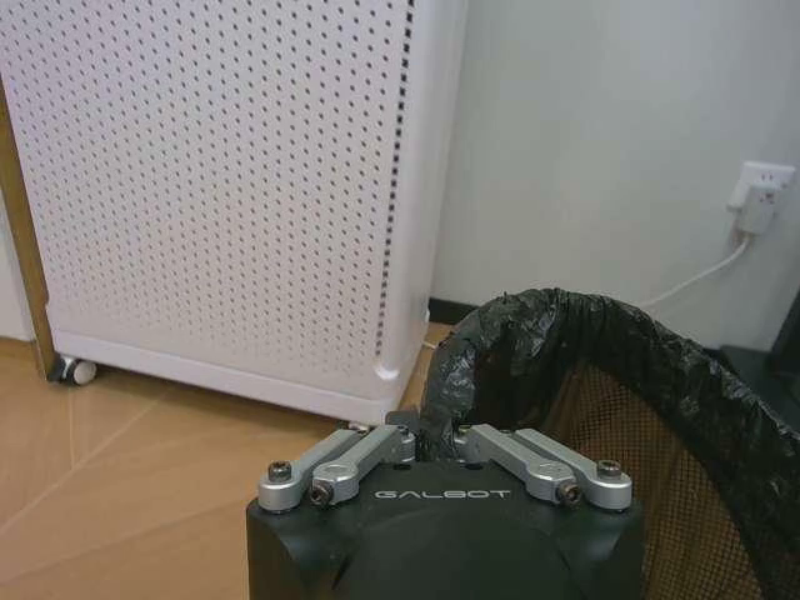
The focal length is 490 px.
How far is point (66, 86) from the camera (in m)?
0.60
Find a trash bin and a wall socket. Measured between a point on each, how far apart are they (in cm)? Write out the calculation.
Trash bin: pixel (579, 368), depth ≈ 27.9 cm
Wall socket: pixel (763, 184), depth ≈ 87.8 cm
Gap in the image plane ≈ 60.5 cm
Depth gap = 87.8 - 27.9 = 59.9 cm
Total distance = sqrt(gap in the image plane^2 + depth gap^2) = sqrt(60.5^2 + 59.9^2) = 85.1 cm
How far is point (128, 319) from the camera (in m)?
0.72
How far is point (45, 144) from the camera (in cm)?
63.9
